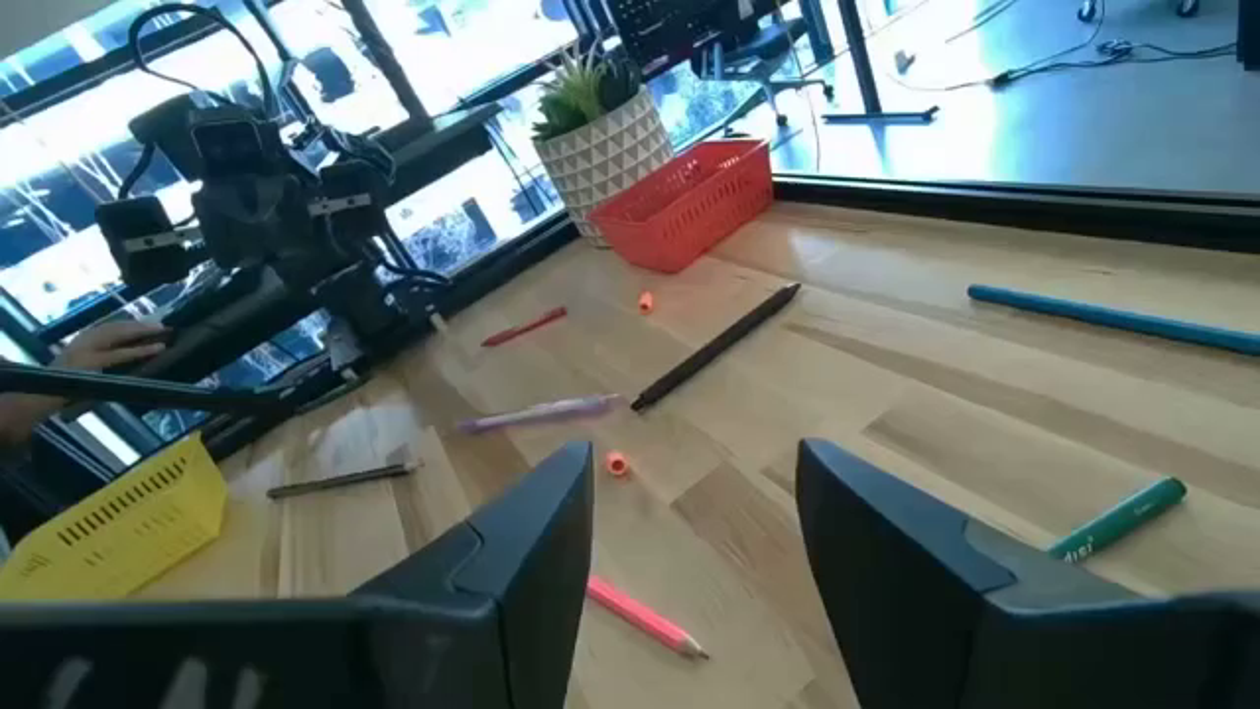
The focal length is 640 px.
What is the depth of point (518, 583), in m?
0.06
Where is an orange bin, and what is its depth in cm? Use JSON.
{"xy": [684, 207], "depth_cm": 53.2}
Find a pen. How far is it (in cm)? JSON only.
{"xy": [780, 298], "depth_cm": 43.3}
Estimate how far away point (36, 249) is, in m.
2.87
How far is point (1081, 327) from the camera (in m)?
0.30
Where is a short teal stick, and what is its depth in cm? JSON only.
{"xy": [1162, 495], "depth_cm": 21.7}
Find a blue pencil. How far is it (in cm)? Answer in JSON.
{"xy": [1170, 327], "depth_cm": 27.4}
